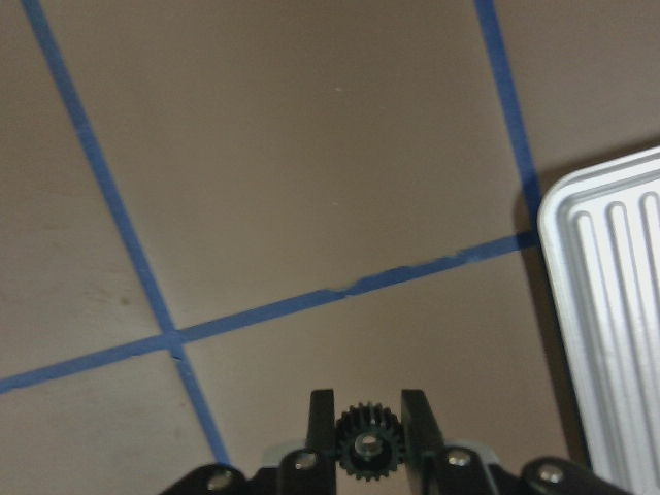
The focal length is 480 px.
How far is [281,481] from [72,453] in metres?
0.293

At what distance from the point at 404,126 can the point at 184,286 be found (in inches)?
6.49

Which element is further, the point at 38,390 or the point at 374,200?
the point at 38,390

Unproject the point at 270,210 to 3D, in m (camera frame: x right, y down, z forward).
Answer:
(-0.037, -0.022, 0.287)

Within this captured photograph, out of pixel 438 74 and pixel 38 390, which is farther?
pixel 38 390

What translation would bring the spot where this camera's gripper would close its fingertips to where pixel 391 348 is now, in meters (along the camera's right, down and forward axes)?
(0.026, 0.006, 0.146)

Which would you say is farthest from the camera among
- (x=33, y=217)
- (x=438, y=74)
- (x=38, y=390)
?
(x=38, y=390)

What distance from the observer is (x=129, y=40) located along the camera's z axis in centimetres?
26.7

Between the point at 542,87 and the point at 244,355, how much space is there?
0.240m

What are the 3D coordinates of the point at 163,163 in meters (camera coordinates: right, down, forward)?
(-0.099, -0.049, 0.282)

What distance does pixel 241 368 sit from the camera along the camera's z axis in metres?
0.311

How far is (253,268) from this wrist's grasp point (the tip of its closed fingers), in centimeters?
15.5

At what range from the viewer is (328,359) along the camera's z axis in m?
0.308

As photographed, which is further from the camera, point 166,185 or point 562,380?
point 562,380

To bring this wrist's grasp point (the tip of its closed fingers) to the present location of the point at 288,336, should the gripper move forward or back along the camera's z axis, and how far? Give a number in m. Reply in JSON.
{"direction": "forward", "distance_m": 0.145}

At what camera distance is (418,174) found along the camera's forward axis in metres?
0.281

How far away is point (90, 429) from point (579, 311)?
328 mm

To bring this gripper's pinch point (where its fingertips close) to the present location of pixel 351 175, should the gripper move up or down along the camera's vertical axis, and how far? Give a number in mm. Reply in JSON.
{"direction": "up", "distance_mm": 100}

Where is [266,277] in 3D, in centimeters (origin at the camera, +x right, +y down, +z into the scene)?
(-4.1, 1.9, 29.7)

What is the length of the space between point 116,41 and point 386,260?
198 millimetres

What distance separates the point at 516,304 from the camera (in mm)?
298

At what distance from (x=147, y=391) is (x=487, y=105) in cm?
27.6

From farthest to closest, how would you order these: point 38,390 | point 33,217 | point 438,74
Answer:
point 38,390 > point 33,217 > point 438,74

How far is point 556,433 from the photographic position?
0.318 meters

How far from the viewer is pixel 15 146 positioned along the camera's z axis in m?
0.280

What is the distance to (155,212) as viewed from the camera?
0.288 metres

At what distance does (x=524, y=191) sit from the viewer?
28.2 cm
